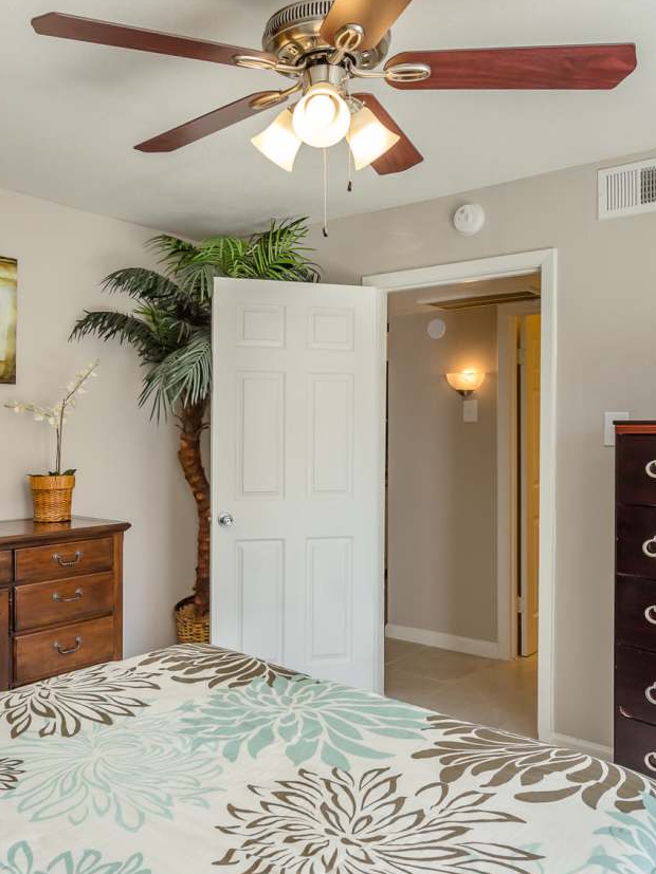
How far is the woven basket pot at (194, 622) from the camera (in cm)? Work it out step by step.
Edges: (192, 595), (192, 644)
Actual size: about 26.1 cm
Apparent size = 644 - 595 = 49 px
Focal length: about 760 px
Depth = focal length * actual size / apparent size = 760 * 26.1 / 49 = 404.8 cm
